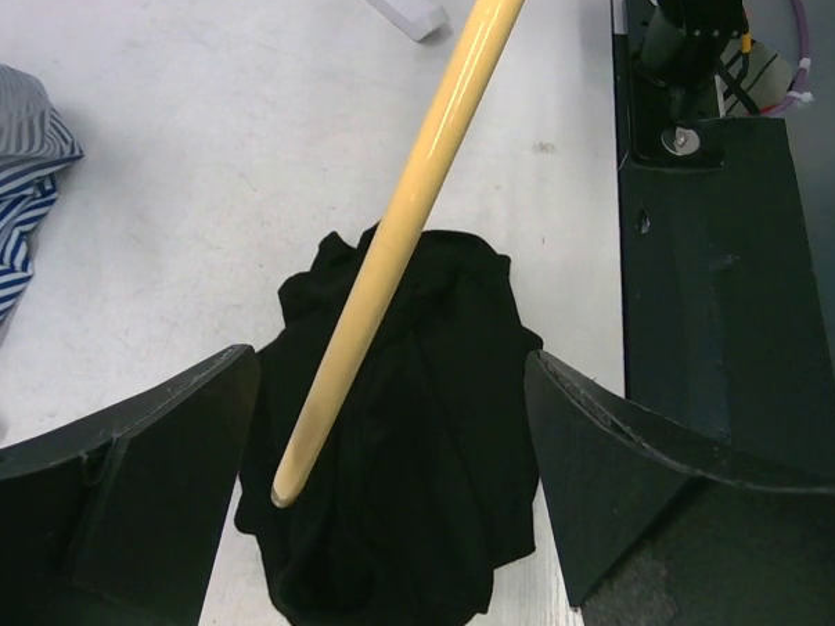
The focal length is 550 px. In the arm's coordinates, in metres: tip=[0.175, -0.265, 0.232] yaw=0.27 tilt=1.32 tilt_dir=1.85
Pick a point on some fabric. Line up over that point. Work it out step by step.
Fabric: pixel (414, 504)
Where the gripper would land: (418, 456)
Gap right in the image ≈ -0.002 m
Gap up in the image ≈ -0.024 m
Image right, in the arm's axes = (cos(yaw), sin(yaw)) = (cos(0.27), sin(0.27)) = (0.964, 0.267)
Image up, in the arm's axes = (-sin(yaw), cos(yaw)) = (-0.267, 0.964)
Move = gap right * image right + gap up * image up = -0.002 * (0.964, 0.267) + (-0.024) * (-0.267, 0.964) = (0.004, -0.024) m
Goal = tip + move = (0.175, -0.265) + (0.004, -0.024) = (0.179, -0.289) m
Distance to move = sqrt(0.004^2 + (-0.024)^2) = 0.024 m
Lined up before the move (within 0.02 m)? 0.024 >= 0.02, so no
